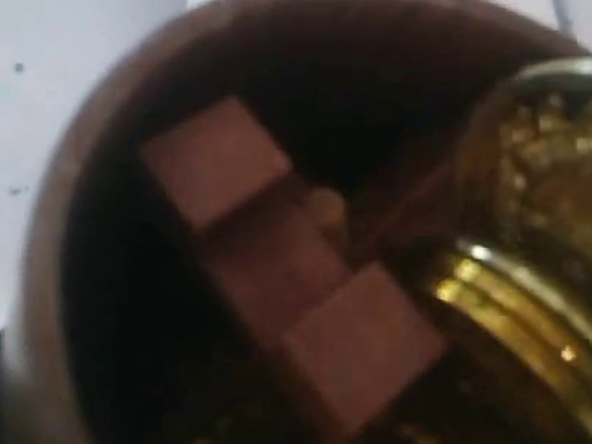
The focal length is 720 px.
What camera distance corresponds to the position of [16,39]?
15.49 inches

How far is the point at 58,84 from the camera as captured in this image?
0.413m

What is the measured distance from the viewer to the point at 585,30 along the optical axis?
245 millimetres

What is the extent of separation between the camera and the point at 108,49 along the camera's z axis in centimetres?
42.9
